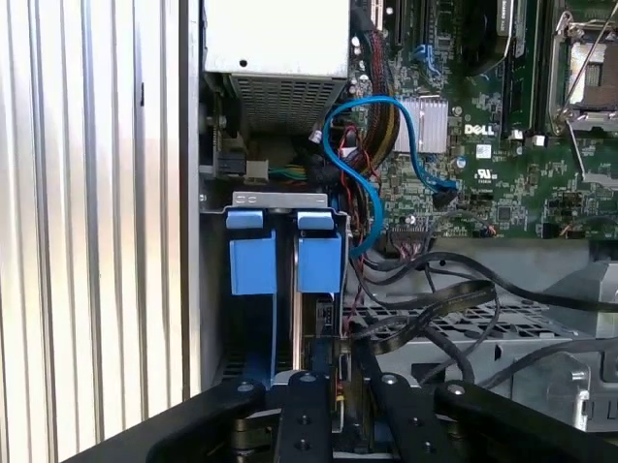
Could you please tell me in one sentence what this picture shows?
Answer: It shows the inside of an open desktop computer seen from above, with a robot gripper reaching in at the bottom of the view.
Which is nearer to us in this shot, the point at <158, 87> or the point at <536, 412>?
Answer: the point at <536, 412>
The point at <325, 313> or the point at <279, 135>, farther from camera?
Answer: the point at <279, 135>
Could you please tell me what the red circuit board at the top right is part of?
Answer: The circuit board at the top right is actually green, and it appears to be the computer's motherboard.
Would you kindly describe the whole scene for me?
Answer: An open computer case holds a green circuit board, a silver metal box at the top, blue plastic parts near the middle, and many cables, including a bright blue one and several black ones. A ridged, silvery surface lies along the left side. Dark gripper parts extend into the view from the bottom edge.
